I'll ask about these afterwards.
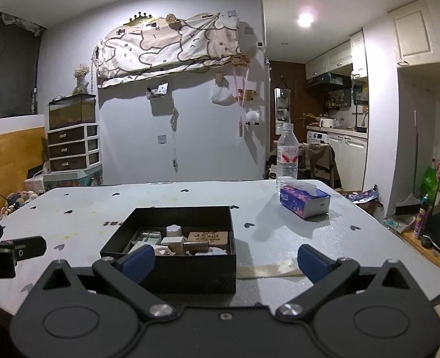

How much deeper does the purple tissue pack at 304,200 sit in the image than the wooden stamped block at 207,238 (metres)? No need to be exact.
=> 0.1 m.
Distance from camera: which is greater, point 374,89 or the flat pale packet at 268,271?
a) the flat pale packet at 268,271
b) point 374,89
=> b
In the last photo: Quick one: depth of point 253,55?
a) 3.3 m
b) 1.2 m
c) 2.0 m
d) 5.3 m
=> b
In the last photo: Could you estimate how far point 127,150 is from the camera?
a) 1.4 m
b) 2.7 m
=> a
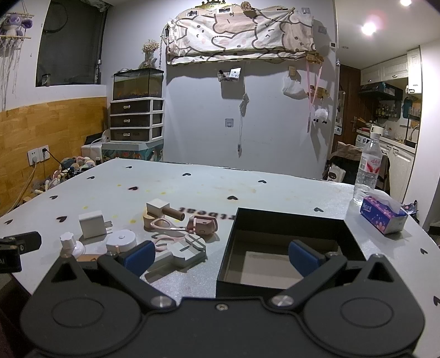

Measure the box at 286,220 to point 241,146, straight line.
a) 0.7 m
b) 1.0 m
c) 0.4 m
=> b
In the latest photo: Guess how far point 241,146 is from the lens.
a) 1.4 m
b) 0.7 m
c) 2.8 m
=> a
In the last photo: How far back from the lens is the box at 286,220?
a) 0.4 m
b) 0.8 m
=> a
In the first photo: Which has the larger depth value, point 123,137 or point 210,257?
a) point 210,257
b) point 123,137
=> b
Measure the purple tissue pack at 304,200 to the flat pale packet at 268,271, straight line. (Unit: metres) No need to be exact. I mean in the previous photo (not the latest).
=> 0.2 m.
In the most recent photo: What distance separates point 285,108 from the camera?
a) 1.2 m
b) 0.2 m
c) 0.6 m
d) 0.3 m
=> a
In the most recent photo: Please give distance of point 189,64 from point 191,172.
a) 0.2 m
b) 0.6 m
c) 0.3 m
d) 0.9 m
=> d
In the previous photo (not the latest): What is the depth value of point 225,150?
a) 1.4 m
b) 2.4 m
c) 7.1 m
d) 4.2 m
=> a
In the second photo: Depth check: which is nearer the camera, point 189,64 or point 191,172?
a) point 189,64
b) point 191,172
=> b
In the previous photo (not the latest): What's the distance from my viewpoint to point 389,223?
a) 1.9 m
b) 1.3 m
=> b
